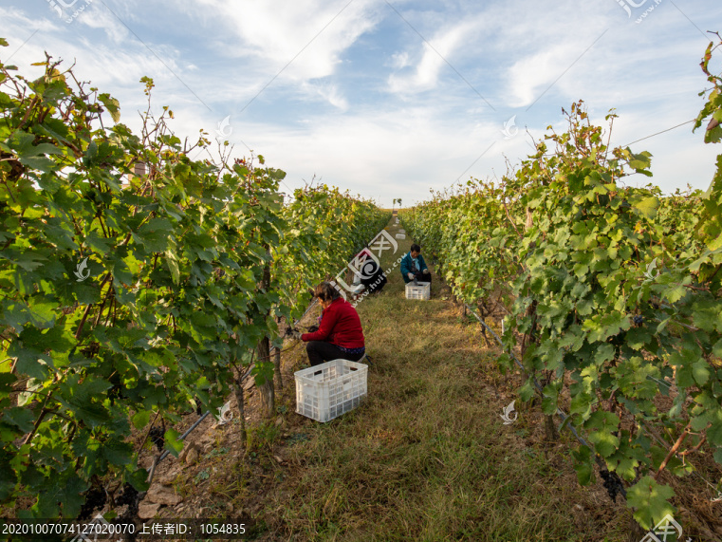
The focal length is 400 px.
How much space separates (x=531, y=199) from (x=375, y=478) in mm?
2405

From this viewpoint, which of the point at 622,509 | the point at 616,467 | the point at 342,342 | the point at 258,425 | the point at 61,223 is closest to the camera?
the point at 61,223

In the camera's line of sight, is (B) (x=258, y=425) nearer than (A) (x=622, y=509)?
No

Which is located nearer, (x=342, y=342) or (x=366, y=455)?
(x=366, y=455)

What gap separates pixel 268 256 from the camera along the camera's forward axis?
10.4 ft

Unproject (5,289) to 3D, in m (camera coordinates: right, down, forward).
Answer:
(-1.20, 0.06, 1.36)

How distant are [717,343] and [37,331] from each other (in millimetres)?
2411

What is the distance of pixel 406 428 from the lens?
11.0ft

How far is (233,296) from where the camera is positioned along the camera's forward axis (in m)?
2.66

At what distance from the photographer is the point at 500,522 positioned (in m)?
2.37

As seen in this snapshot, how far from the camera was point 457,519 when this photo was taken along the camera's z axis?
2.39m

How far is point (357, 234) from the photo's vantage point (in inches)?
459

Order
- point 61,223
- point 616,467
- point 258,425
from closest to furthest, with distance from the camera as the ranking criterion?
1. point 61,223
2. point 616,467
3. point 258,425

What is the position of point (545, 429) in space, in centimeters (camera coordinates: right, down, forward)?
(155, 133, 330)

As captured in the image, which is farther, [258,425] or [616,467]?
[258,425]

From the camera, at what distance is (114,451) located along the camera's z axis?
156 cm

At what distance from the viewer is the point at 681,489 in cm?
266

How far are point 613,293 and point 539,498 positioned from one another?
1.49 m

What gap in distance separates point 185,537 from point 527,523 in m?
2.05

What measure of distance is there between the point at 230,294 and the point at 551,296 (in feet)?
7.38

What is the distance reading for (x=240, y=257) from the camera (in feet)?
9.73

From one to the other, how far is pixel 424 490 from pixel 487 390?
1683 millimetres

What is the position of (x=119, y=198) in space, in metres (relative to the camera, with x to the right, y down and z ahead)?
(-1.00, -0.30, 1.65)
